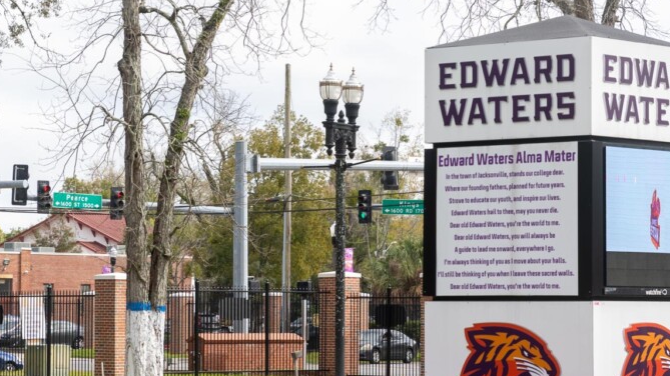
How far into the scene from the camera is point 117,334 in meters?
32.7

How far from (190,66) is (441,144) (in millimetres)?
14321

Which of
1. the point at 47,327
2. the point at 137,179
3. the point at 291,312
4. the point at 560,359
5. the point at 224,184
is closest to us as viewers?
the point at 560,359

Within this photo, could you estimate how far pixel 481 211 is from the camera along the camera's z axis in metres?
12.9

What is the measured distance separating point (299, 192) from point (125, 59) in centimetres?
3168

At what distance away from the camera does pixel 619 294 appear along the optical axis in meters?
12.5

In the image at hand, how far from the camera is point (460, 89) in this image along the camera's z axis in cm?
1319

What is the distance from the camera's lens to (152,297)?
28.3 meters

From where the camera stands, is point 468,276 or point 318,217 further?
point 318,217

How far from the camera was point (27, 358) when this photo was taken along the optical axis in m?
35.8

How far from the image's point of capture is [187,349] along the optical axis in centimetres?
3736

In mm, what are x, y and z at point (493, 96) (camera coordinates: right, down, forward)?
(1430, -828, 12992)

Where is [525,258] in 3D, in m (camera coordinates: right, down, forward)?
(1.69, 0.63, 12.72)

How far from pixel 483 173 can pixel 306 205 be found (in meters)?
45.7

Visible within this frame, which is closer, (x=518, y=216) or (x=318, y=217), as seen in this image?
(x=518, y=216)

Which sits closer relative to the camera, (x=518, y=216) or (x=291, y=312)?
(x=518, y=216)

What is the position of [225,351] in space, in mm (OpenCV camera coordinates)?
(-2744, 4116, 36148)

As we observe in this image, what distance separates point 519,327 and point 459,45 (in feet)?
8.73

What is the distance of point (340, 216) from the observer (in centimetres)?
2306

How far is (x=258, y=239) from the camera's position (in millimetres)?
60798

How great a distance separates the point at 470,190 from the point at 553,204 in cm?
79

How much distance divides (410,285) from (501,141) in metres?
49.8

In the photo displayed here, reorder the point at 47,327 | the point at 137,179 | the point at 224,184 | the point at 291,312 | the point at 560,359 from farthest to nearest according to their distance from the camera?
the point at 291,312
the point at 224,184
the point at 47,327
the point at 137,179
the point at 560,359
